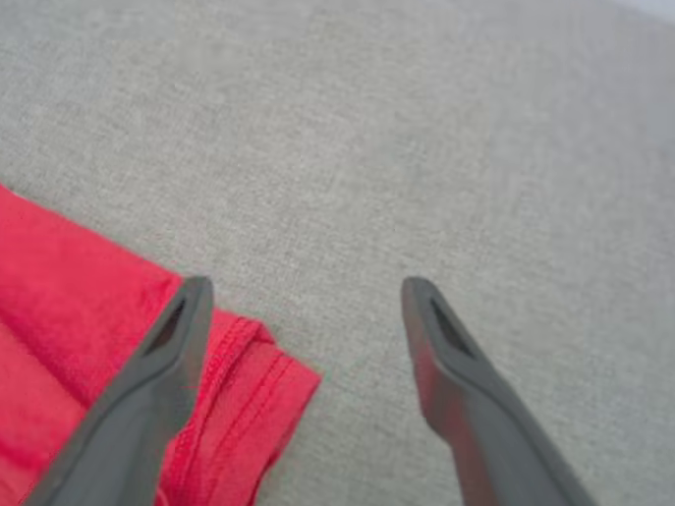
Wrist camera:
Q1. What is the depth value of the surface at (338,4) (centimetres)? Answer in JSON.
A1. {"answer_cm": 29.0}

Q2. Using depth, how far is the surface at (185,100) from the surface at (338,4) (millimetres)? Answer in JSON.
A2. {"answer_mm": 116}

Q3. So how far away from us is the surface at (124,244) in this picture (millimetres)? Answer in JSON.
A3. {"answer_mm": 206}

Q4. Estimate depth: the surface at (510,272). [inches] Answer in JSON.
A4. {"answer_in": 9.1}

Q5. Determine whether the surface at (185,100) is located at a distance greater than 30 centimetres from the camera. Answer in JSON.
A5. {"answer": false}

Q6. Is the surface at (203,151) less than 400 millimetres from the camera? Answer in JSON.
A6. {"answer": true}

